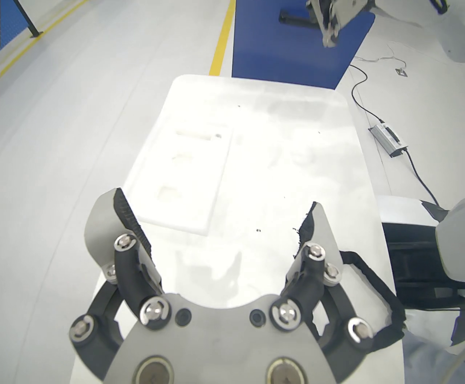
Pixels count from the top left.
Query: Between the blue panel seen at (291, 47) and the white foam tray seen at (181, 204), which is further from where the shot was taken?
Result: blue panel
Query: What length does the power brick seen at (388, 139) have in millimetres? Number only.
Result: 289
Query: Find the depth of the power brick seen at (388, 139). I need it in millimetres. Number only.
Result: 1216
